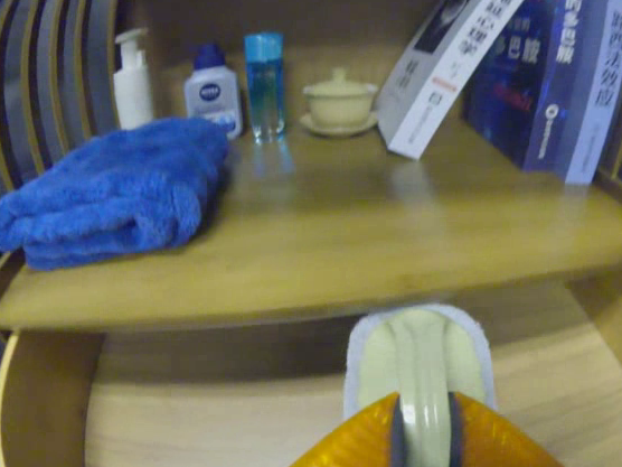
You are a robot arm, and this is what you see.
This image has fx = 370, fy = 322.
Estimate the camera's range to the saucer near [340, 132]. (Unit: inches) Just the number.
14.9
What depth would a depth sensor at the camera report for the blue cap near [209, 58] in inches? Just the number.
14.2
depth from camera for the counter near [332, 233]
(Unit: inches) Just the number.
9.3
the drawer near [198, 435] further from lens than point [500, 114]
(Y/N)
N
